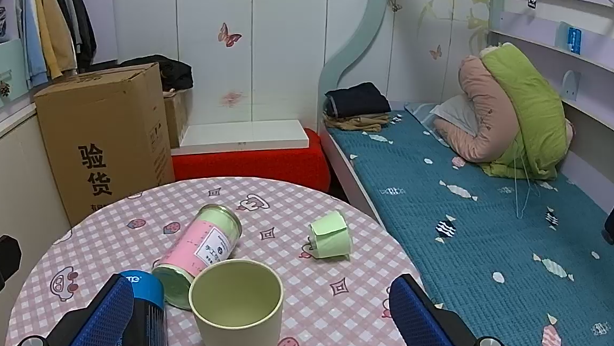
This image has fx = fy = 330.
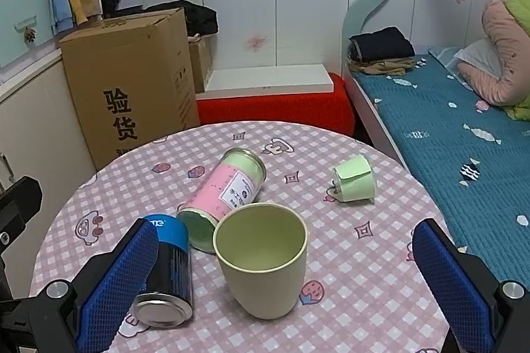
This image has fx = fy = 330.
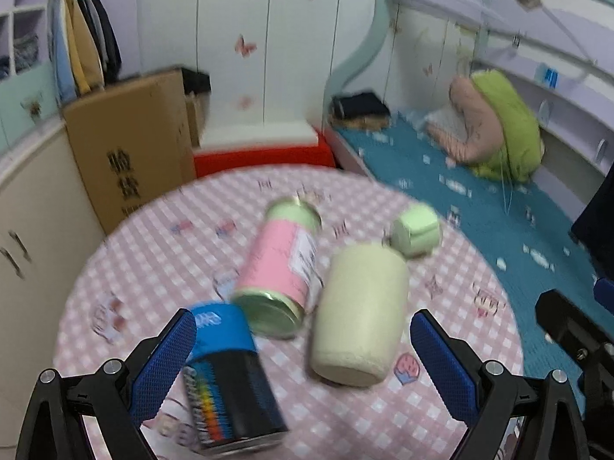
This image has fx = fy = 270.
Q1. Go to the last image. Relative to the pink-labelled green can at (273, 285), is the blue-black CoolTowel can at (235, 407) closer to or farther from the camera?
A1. closer

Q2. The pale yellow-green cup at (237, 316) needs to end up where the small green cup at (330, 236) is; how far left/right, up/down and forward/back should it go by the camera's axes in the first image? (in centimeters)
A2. right by 11.5 cm, up by 6.9 cm, forward by 9.9 cm

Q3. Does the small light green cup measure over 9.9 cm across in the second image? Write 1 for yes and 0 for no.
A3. 0

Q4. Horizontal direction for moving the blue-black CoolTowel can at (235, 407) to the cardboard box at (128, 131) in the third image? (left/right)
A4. left

